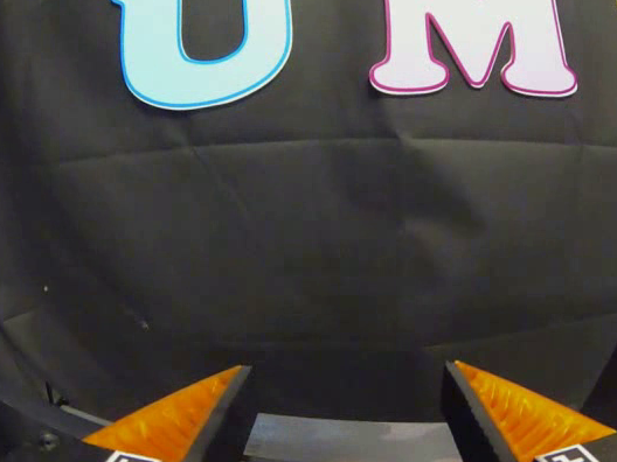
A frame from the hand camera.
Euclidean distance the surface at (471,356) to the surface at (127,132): 738 mm.
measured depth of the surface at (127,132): 545 mm.
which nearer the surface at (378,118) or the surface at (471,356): The surface at (378,118).
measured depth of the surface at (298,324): 626 mm.
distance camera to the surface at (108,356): 707 mm.
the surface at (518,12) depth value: 425 mm.
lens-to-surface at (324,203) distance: 556 mm.
